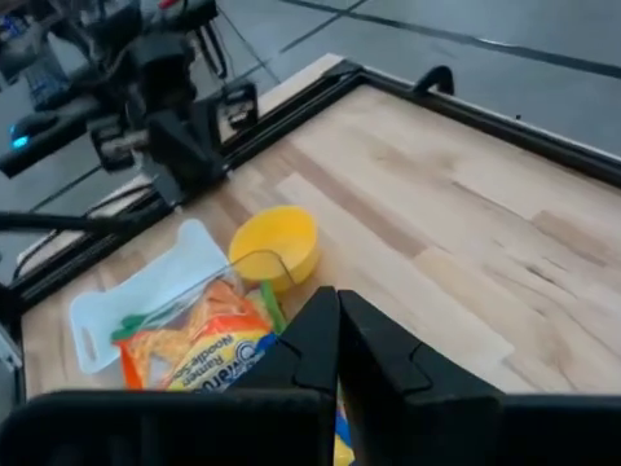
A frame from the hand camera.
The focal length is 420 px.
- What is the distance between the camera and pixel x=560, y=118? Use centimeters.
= 180.3
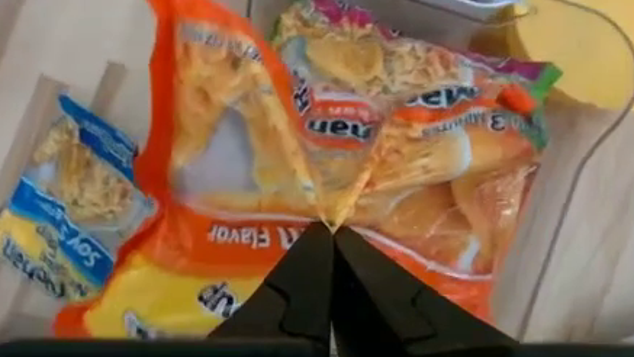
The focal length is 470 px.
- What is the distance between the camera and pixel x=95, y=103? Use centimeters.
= 31.1
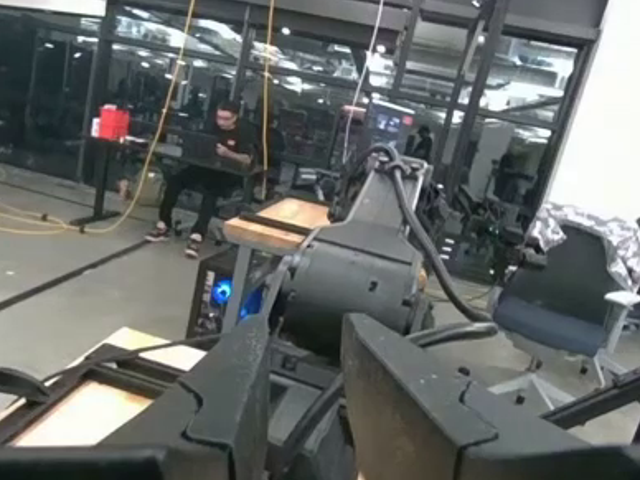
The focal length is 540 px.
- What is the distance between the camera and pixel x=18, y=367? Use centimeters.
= 228.8
